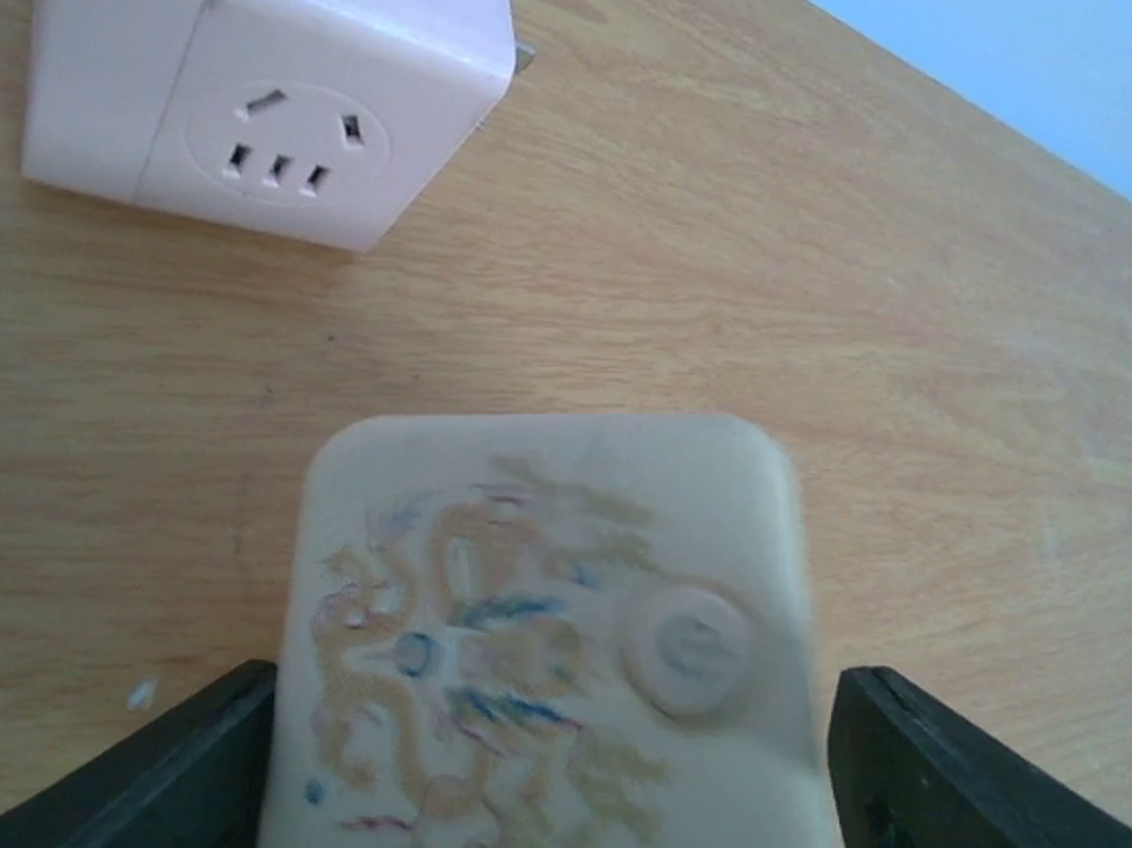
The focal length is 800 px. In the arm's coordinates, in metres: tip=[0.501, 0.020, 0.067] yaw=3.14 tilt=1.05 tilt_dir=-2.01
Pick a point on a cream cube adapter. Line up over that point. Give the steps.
Cream cube adapter: pixel (551, 656)
Going straight down, the gripper lands at: (567, 708)
Error right in the picture ≈ -0.014 m
Error up in the picture ≈ 0.003 m
Picture right, in the arm's axes = (cos(yaw), sin(yaw)) = (cos(3.14), sin(3.14)) = (-1.000, 0.002)
Picture up, in the arm's axes = (-sin(yaw), cos(yaw)) = (-0.002, -1.000)
Move = error right × picture right + error up × picture up = -0.014 × (-1.000, 0.002) + 0.003 × (-0.002, -1.000) = (0.014, -0.003) m
Goal = tip + move = (0.501, 0.020) + (0.014, -0.003) = (0.515, 0.017) m
Distance to move = √(0.014² + (-0.003)²) = 0.014 m
Lined up before the move (within 0.02 m)? 0.014 < 0.02, so yes
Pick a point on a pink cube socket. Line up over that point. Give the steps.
Pink cube socket: pixel (265, 72)
Going straight down, the gripper lands at: (567, 708)
Error right in the picture ≈ -0.048 m
Error up in the picture ≈ 0.081 m
Picture right, in the arm's axes = (cos(yaw), sin(yaw)) = (cos(3.14), sin(3.14)) = (-1.000, 0.002)
Picture up, in the arm's axes = (-sin(yaw), cos(yaw)) = (-0.002, -1.000)
Move = error right × picture right + error up × picture up = -0.048 × (-1.000, 0.002) + 0.081 × (-0.002, -1.000) = (0.048, -0.081) m
Goal = tip + move = (0.501, 0.020) + (0.048, -0.081) = (0.549, -0.061) m
Distance to move = √(0.048² + (-0.081)²) = 0.094 m
Lined up before the move (within 0.02 m)? 0.094 ≥ 0.02, so no
